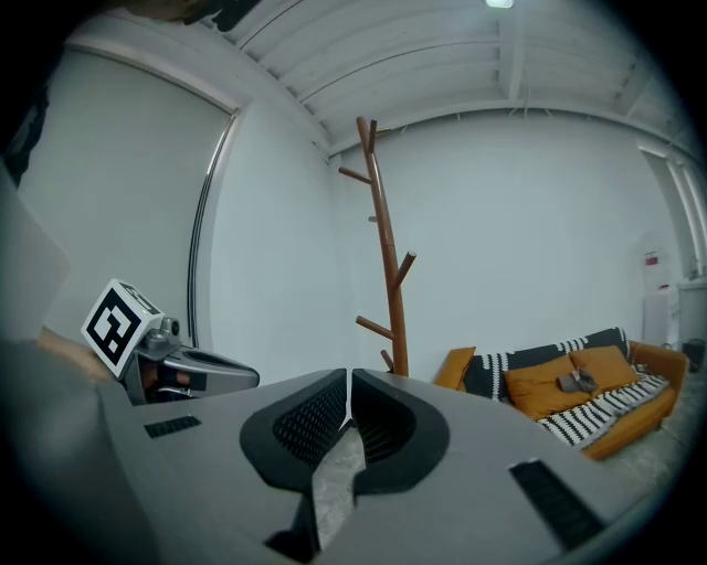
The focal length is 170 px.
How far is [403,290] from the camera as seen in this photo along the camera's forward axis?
4.035 ft

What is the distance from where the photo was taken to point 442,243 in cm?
111.5

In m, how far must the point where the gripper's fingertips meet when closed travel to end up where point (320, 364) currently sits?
1.070

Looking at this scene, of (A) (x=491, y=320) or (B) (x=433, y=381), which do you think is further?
(B) (x=433, y=381)

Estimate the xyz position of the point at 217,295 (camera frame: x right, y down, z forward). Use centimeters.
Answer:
(-54.0, 4.3, 56.0)

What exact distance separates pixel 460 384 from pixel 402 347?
801mm

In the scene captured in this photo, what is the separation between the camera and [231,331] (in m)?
0.592

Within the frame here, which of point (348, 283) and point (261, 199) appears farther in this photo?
point (348, 283)

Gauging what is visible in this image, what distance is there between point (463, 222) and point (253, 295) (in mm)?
1412

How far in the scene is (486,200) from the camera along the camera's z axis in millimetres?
958

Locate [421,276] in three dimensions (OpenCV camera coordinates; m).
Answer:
(0.511, -0.059, 1.175)

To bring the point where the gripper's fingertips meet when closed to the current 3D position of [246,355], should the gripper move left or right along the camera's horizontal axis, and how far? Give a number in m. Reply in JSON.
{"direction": "left", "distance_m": 0.455}

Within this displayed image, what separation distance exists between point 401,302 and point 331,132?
1923 mm

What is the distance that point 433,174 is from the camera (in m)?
1.149

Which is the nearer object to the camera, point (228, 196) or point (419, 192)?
point (228, 196)

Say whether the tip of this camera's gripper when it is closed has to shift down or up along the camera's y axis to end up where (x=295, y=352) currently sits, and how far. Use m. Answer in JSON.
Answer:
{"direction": "down", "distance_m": 0.331}

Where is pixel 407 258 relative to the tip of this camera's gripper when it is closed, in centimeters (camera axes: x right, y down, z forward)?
(10.7, -10.0, 18.5)

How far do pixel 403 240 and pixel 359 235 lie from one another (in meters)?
0.371

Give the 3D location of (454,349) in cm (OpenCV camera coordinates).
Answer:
(72.4, 45.9, 102.9)

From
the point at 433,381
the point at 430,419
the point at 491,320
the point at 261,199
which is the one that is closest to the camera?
the point at 430,419

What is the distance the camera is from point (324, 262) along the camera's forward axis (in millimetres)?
1246

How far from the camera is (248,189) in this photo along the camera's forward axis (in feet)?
2.358

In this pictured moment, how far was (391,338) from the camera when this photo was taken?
1.116 ft

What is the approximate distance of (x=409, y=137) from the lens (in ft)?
4.097

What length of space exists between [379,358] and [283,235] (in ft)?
3.713

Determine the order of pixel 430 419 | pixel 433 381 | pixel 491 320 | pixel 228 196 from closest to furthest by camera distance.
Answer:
pixel 430 419
pixel 228 196
pixel 491 320
pixel 433 381
